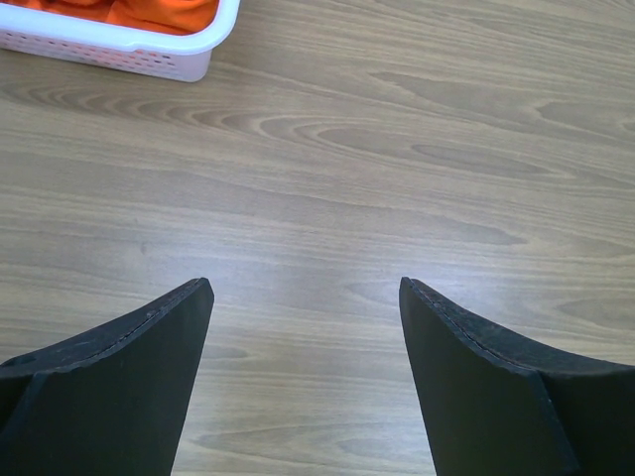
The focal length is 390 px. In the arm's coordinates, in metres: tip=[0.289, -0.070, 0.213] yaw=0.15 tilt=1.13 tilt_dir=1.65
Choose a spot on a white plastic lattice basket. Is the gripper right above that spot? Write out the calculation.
White plastic lattice basket: at (43, 34)
Going straight down, the gripper lands at: (280, 314)
Offset right in the image ≈ -0.165 m
Offset up in the image ≈ 0.174 m
Image right, in the arm's axes = (cos(yaw), sin(yaw)) = (cos(0.15), sin(0.15)) = (0.989, 0.149)
Image up, in the arm's axes = (-sin(yaw), cos(yaw)) = (-0.149, 0.989)
Move = offset right * image right + offset up * image up = -0.165 * (0.989, 0.149) + 0.174 * (-0.149, 0.989) = (-0.189, 0.148) m
New position = tip + move = (0.289, -0.070) + (-0.189, 0.148) = (0.100, 0.078) m
Length of the move = sqrt((-0.189)^2 + 0.148^2) = 0.240 m
Lined up (within 0.02 m)? 0.240 >= 0.02, so no
